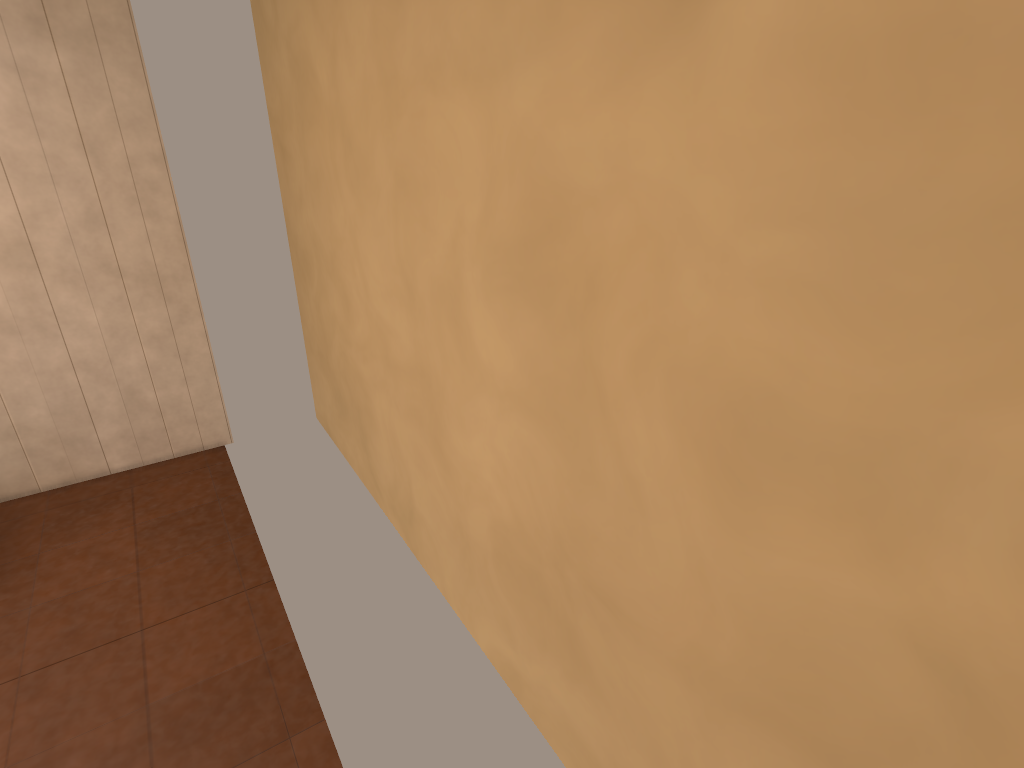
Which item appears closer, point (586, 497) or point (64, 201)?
point (586, 497)

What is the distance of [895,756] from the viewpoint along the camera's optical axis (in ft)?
2.50

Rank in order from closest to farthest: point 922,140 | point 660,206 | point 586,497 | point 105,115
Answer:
1. point 922,140
2. point 660,206
3. point 586,497
4. point 105,115

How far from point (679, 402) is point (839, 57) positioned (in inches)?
20.34

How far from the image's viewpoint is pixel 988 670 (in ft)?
2.10

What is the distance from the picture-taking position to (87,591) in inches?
88.72

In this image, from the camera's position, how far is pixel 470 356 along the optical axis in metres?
1.56

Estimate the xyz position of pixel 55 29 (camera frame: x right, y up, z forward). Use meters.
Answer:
(-1.884, 1.463, 2.299)

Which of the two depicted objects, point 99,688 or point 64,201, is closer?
point 99,688

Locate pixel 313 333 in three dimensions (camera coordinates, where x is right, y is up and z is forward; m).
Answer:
(-1.114, 0.283, 3.127)

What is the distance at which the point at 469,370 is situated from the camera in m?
1.59

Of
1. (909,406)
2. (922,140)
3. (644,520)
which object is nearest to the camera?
(922,140)

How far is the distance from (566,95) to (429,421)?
1.20m

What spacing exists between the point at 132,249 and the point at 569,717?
2.80 metres

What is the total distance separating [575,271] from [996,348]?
0.67 metres

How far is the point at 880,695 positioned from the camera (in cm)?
75.9

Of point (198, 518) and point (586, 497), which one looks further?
point (198, 518)

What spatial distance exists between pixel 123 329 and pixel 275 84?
1.42 metres

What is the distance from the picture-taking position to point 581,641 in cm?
140.3

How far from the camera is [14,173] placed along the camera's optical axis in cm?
238.4

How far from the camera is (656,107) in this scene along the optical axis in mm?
848

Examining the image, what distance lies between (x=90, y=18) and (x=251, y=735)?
286.6 centimetres

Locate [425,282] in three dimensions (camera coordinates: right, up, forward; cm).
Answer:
(-26.4, 31.0, 170.2)
